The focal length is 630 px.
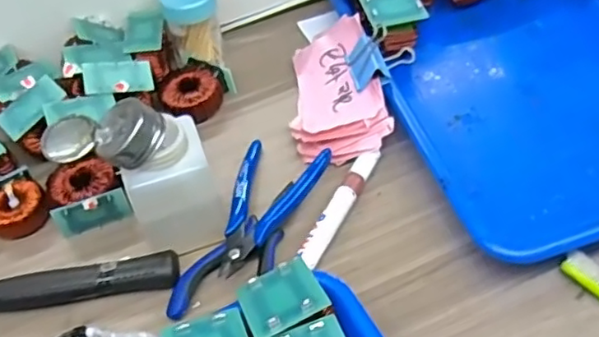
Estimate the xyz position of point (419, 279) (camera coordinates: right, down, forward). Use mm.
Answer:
(78, 72, 408)

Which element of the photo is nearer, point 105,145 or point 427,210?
point 105,145

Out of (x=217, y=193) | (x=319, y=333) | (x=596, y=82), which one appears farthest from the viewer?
(x=596, y=82)

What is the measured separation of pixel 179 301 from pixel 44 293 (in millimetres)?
88

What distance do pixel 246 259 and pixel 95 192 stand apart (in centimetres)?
12.0

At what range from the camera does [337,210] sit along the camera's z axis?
43.3cm

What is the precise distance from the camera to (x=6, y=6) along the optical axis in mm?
487

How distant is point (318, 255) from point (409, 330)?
7.6 cm

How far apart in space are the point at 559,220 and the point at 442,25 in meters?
0.224

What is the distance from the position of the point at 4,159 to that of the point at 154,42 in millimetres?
145

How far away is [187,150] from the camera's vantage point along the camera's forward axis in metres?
0.386

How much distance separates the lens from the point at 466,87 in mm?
515

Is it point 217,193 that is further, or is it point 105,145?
point 217,193

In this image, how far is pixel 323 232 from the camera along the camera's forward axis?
423mm

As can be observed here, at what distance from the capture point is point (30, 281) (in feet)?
1.333

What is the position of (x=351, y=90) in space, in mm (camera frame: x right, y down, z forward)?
(41, -61, 491)

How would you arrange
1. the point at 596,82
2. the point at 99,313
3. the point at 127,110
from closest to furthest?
the point at 127,110 → the point at 99,313 → the point at 596,82

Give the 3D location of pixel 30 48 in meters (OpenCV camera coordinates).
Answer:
(-0.220, -0.098, 0.512)

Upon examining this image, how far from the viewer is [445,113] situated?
19.53 inches

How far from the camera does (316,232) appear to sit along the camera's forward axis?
1.383ft

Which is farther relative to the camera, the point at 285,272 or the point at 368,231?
the point at 368,231

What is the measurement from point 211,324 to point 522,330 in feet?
0.612

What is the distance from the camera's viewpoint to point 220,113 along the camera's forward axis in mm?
529
